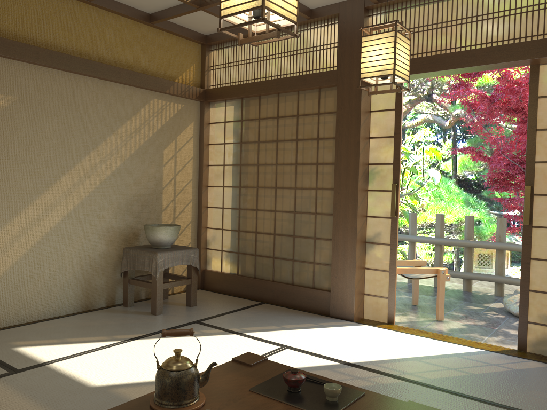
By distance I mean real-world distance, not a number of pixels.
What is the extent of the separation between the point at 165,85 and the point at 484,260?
7.42 metres

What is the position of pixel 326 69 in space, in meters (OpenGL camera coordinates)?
(0.52, 1.33, -4.67)

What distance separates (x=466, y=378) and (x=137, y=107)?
153 inches

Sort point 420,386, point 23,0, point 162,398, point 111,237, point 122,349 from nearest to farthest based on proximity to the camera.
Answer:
point 162,398, point 420,386, point 122,349, point 23,0, point 111,237

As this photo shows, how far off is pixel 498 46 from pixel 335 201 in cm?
186

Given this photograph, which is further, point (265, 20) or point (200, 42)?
point (200, 42)

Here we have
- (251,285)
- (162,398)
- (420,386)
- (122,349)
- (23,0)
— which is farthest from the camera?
(251,285)

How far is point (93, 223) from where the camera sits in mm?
4574

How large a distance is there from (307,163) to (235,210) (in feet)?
3.64

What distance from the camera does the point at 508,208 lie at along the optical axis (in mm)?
6629

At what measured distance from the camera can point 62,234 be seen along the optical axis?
4.33 metres

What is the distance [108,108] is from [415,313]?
12.7 feet

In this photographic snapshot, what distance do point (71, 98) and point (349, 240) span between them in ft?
9.44

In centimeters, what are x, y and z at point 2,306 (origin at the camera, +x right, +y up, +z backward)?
(-225, -84, -395)

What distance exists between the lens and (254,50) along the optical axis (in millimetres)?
5228

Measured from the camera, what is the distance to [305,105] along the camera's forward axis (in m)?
4.82

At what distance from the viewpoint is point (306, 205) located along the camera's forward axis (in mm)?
4824

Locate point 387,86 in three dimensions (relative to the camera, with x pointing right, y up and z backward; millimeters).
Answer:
(1055, 1100, -4404)

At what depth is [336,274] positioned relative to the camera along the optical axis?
14.8ft

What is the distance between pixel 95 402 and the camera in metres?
2.61

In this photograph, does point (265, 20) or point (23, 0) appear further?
point (23, 0)

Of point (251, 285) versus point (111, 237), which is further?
point (251, 285)

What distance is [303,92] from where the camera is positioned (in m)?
4.83
